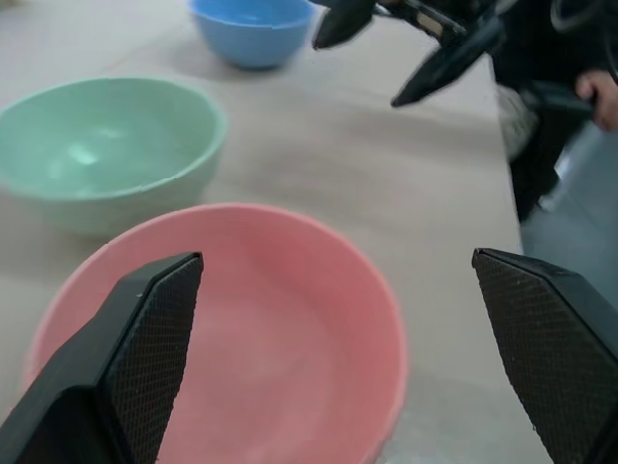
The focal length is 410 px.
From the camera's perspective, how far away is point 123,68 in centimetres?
42.9

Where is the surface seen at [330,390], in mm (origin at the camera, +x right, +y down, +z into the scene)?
(10, 76, 194)

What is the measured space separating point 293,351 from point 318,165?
168 millimetres

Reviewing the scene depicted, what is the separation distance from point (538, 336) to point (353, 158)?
276 mm

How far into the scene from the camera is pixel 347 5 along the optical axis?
0.26 meters

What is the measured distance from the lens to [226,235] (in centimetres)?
20.8

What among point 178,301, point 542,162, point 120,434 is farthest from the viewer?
point 542,162

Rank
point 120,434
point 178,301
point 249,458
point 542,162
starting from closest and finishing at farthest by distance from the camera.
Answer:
point 120,434
point 178,301
point 249,458
point 542,162

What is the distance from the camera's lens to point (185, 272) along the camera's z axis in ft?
0.29

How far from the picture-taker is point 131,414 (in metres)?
0.06

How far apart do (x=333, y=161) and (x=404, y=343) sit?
205mm

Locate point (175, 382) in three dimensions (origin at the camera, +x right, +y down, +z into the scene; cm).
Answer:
(-2.7, 3.1, 8.2)

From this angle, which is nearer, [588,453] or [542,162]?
[588,453]

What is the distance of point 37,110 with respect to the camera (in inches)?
10.85

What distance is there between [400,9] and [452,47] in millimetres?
48

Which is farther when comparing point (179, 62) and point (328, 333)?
point (179, 62)

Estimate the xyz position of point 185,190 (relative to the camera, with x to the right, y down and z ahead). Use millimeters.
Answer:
(-70, -24, 230)

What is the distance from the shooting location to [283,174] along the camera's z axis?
1.037 feet

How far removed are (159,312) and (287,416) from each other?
0.14 metres

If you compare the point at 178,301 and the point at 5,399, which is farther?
the point at 5,399

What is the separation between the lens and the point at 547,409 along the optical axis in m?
0.07

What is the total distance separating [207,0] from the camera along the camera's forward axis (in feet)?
1.58

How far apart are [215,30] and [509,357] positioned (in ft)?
1.39
